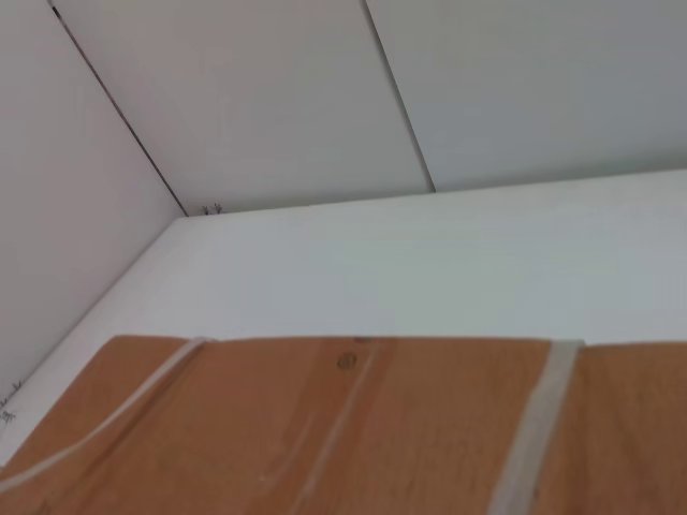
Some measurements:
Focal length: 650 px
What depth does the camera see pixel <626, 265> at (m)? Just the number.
0.516
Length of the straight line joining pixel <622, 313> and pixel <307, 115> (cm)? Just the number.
42.3
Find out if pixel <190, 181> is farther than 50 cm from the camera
yes
